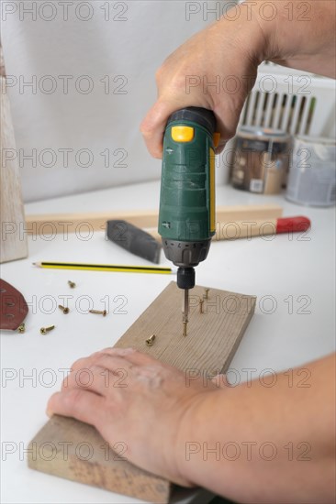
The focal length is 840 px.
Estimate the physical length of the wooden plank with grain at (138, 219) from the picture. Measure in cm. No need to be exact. 34 cm
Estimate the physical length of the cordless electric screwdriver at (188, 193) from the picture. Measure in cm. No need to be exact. 22 cm
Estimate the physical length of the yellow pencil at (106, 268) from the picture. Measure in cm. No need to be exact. 17 cm
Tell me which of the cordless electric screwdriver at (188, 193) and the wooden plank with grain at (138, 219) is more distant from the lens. The wooden plank with grain
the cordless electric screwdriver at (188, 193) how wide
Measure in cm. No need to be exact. 5 cm
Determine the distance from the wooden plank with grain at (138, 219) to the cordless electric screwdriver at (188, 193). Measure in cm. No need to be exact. 33 cm
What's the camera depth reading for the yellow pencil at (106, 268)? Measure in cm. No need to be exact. 100 cm
